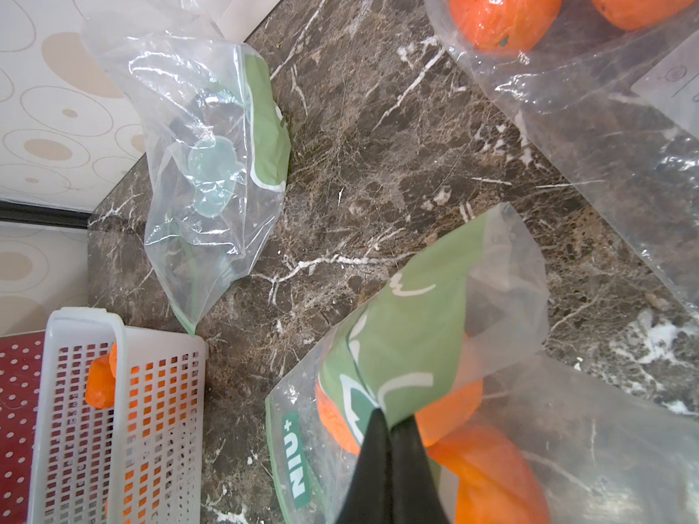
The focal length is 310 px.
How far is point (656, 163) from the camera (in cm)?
18.0
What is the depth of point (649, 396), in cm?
17.6
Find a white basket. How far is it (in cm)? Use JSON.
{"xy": [122, 453], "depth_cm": 29.6}
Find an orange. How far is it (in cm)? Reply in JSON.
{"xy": [505, 6], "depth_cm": 17.9}
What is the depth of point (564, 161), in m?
0.206
